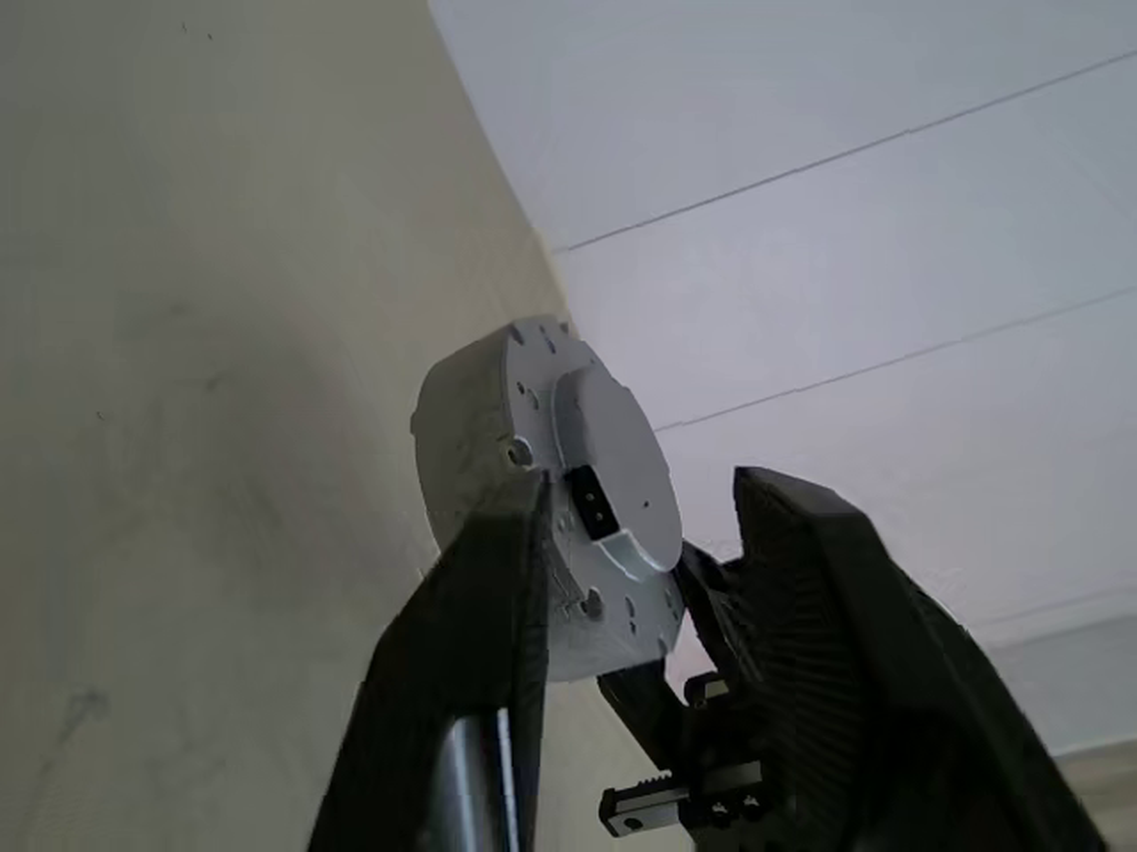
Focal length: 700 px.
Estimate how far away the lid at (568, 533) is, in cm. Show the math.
Actual size ~ 8.4 cm
Endpoints: (473, 342), (635, 666)
Size in pixels = sqrt((635 - 473)**2 + (666 - 342)**2) = 362 px
Depth = focal length * actual size / size in pixels = 700 * 8.4 / 362 = 16.2 cm
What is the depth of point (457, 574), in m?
0.07
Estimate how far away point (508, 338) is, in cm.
16.4
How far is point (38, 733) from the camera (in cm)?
12.9
